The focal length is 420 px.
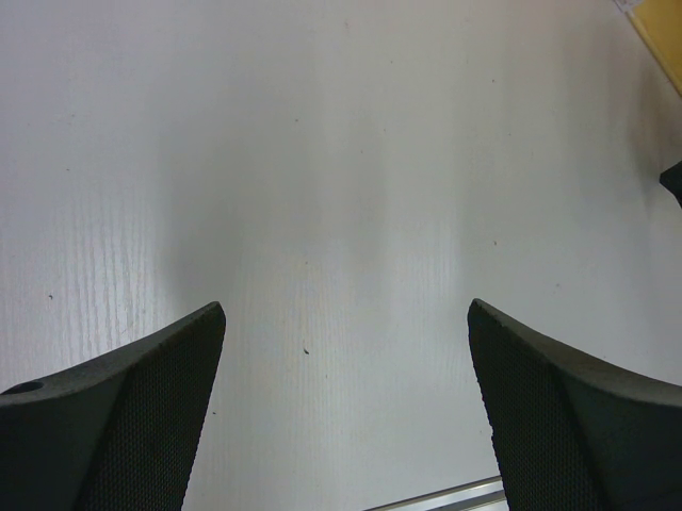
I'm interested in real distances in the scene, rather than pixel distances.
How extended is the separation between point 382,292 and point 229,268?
0.114 metres

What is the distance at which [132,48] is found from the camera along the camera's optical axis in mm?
253

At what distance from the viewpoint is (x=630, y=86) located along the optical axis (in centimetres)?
41.4

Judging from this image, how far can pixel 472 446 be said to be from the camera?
0.354 meters

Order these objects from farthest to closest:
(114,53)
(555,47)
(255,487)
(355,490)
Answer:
1. (555,47)
2. (355,490)
3. (255,487)
4. (114,53)

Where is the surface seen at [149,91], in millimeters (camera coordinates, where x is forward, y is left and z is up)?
(257, 122, 103)

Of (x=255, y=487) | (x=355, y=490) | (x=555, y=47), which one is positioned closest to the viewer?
(x=255, y=487)

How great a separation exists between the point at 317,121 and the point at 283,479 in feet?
0.838

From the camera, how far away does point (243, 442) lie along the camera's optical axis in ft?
0.929

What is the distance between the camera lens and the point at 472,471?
355mm

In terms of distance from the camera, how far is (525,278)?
370mm

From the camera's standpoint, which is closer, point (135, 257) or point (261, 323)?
point (135, 257)

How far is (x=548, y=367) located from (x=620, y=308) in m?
0.404

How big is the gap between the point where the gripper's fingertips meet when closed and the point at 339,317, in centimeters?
15.9

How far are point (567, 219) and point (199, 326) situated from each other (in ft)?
1.201

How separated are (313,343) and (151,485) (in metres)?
0.206

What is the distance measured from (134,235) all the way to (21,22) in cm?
13.1

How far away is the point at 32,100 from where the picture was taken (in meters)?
0.235

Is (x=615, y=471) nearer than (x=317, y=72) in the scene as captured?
Yes

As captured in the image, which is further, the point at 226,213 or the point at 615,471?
the point at 226,213

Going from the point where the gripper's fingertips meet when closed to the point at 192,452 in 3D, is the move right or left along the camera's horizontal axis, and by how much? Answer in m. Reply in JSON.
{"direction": "left", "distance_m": 0.043}

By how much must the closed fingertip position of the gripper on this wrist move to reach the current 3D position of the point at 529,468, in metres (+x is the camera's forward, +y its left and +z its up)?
(-0.051, -0.045, -0.032)

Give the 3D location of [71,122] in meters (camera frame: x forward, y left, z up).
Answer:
(0.242, 0.161, 0.079)

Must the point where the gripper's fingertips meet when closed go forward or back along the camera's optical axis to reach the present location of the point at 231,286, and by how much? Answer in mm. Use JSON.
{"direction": "forward", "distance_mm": 128}

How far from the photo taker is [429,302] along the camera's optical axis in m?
0.334

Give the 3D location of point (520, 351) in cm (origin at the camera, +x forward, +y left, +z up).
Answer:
(10.2, -4.3, -2.3)

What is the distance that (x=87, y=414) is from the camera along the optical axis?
72mm
